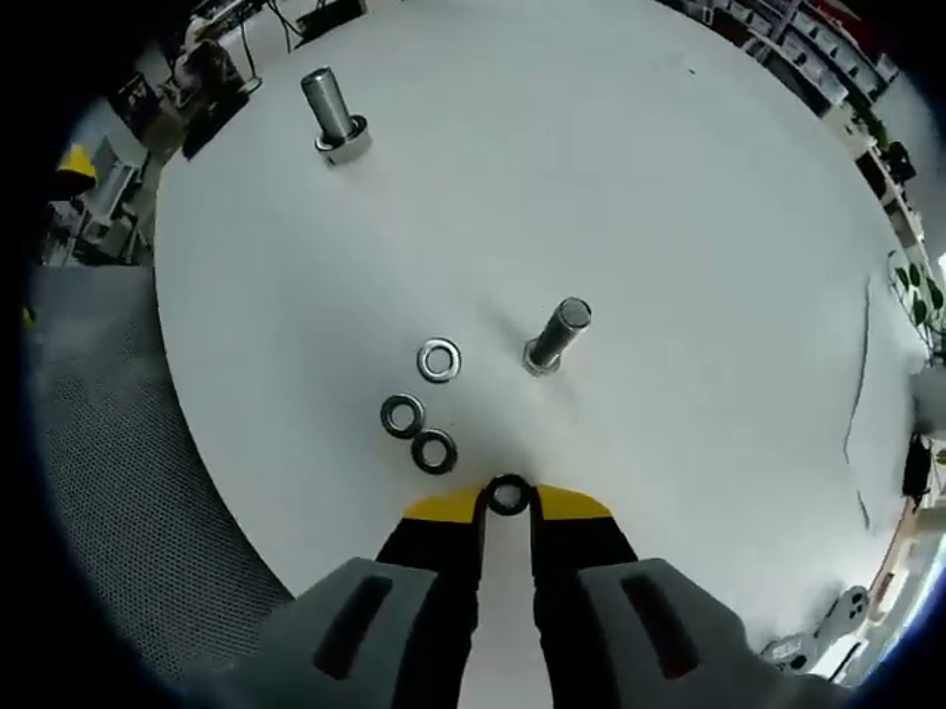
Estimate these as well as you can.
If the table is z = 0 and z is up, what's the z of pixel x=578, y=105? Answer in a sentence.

Its height is 0.0 cm.

